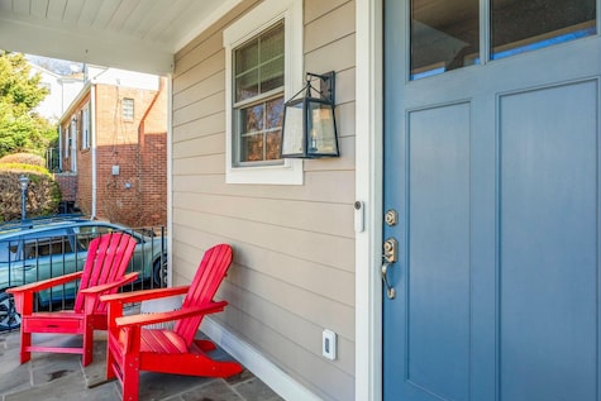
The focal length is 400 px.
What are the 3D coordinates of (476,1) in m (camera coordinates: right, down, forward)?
(0.68, -0.77, 1.48)

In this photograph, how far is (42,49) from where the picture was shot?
11.3 ft

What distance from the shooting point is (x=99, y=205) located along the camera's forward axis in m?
10.7

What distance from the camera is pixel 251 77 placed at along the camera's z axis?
9.53 feet

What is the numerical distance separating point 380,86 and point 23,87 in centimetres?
1681

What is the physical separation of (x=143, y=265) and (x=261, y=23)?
3.06 m

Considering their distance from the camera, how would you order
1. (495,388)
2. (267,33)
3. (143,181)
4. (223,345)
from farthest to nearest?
(143,181) > (223,345) > (267,33) > (495,388)

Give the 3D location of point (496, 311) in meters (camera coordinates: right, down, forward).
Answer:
(0.72, 0.41, 1.45)

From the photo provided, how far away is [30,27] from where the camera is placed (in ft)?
11.2

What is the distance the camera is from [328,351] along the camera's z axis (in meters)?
2.13

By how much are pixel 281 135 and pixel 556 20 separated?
1.50 meters

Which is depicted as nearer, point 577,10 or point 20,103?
point 577,10

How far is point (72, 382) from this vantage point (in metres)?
2.74

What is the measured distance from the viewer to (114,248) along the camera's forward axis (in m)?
3.56

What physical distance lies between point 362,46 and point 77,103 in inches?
510

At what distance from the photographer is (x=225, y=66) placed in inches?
124

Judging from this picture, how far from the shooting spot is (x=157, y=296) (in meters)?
2.86

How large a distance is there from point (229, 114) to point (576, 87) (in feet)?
7.78

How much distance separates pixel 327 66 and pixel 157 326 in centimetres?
262

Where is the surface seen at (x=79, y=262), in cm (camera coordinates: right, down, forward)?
(-245, 68, 463)

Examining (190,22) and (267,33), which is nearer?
(267,33)

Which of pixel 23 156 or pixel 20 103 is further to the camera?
pixel 20 103

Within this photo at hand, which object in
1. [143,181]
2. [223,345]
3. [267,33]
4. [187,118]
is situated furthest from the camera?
[143,181]
